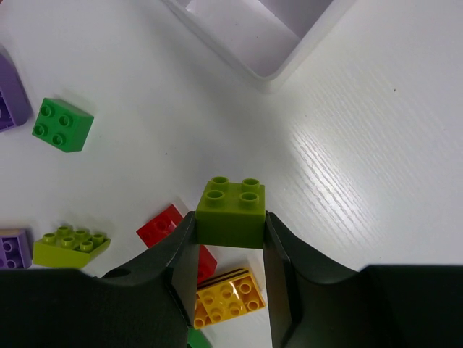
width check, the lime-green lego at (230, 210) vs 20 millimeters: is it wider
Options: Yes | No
Yes
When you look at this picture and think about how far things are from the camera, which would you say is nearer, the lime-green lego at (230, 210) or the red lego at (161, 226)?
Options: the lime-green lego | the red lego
the lime-green lego
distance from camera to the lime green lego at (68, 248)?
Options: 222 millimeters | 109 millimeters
222 millimeters
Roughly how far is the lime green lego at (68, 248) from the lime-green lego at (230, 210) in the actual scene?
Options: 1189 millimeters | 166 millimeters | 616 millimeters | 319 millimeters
166 millimeters
